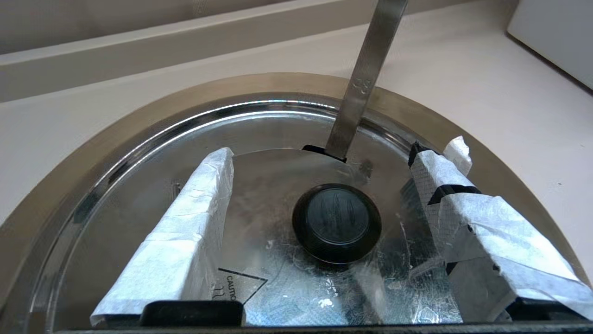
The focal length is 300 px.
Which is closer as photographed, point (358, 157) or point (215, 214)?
point (215, 214)

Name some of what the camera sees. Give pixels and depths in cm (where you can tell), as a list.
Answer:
- slanting ladle handle (366, 79)
- lid (259, 185)
- black knob (337, 223): 14.9 cm

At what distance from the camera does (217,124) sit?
20.3 cm

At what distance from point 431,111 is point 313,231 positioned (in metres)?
0.128

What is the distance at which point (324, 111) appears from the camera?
20.9cm

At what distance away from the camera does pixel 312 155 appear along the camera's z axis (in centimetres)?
19.4

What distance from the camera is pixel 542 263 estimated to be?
6.6cm

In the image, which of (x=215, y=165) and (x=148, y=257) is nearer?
(x=148, y=257)

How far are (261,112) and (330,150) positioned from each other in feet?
0.188

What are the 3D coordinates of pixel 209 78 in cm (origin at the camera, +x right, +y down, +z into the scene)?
(-6.9, -7.0, 23.1)

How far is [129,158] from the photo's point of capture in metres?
0.178

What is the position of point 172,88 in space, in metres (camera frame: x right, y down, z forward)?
(-0.095, -0.060, 0.224)

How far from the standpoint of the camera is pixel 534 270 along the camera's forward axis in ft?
0.211

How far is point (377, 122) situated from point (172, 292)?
0.556ft

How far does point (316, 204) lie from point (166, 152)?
0.103 metres

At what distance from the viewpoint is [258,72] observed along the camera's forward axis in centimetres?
23.3

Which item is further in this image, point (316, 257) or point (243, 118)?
point (243, 118)

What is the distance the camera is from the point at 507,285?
6.2 cm
